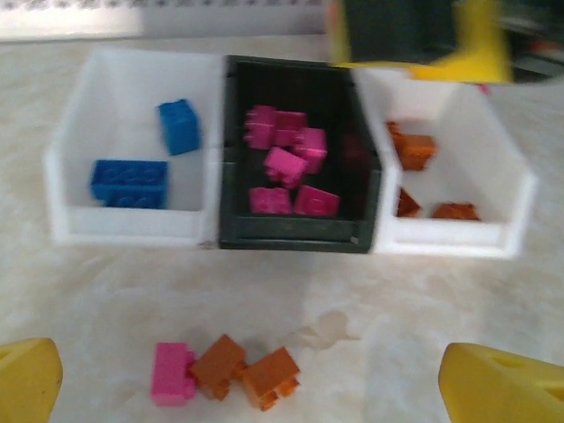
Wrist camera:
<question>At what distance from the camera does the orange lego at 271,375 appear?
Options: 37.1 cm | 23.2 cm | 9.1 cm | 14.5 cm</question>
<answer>23.2 cm</answer>
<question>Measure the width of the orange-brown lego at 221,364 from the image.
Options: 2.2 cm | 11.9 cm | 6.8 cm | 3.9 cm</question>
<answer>2.2 cm</answer>
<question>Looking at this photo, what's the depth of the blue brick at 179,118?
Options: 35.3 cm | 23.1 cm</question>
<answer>35.3 cm</answer>
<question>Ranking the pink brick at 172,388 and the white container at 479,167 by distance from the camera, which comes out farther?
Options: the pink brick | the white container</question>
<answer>the white container</answer>
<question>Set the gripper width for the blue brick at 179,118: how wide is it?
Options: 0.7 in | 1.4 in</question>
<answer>1.4 in</answer>
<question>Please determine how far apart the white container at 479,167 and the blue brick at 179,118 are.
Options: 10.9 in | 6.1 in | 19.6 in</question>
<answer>10.9 in</answer>
